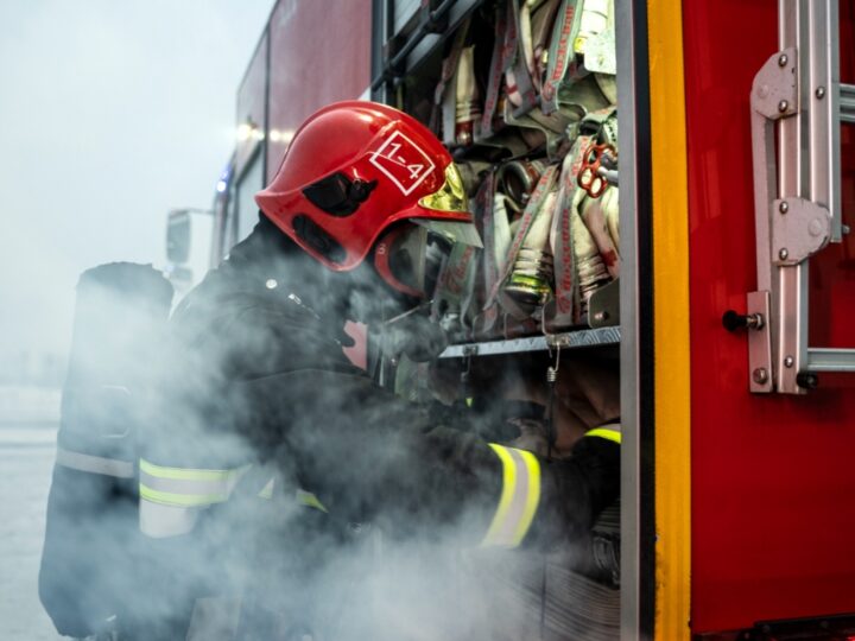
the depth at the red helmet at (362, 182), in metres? 1.52
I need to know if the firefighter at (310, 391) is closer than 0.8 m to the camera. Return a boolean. false
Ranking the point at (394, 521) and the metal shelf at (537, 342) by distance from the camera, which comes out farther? metal shelf at (537, 342)
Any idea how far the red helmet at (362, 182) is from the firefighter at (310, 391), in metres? 0.39
